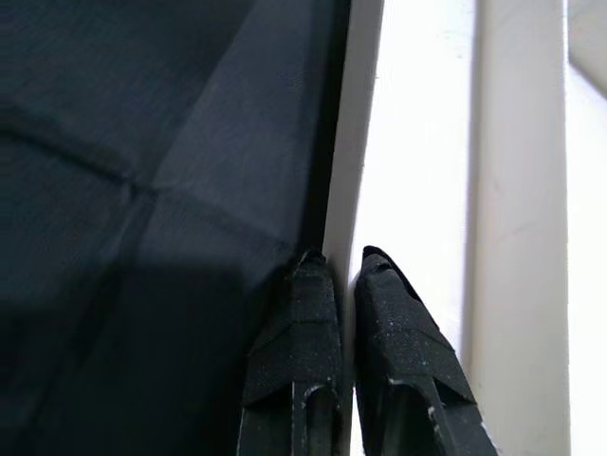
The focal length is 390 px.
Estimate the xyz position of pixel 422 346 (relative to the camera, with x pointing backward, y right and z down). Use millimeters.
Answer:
(-64, 20, 20)

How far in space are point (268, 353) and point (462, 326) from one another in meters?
0.106

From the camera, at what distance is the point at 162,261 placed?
9.0cm

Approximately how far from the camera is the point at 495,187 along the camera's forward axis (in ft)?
0.531

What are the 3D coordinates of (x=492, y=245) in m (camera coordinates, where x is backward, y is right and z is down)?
(-0.155, 0.077, 0.008)

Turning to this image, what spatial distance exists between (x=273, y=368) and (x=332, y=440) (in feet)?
0.054

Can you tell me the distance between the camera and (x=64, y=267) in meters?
0.080

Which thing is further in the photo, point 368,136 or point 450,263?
point 450,263

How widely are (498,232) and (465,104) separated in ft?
0.206

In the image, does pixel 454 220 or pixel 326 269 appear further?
pixel 454 220

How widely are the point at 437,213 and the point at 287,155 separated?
6.7cm

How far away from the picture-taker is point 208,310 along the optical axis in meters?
0.089

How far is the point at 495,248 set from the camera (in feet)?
0.502

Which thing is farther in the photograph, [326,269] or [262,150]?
[262,150]

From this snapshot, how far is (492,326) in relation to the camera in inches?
5.59

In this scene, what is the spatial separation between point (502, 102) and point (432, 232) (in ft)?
0.249

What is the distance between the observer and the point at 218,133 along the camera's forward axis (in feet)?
0.356

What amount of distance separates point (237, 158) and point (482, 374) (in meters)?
0.116

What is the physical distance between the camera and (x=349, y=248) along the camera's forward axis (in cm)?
8.4

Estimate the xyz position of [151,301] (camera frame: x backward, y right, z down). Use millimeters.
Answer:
(-86, -34, 17)

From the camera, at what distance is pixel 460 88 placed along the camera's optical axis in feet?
0.579
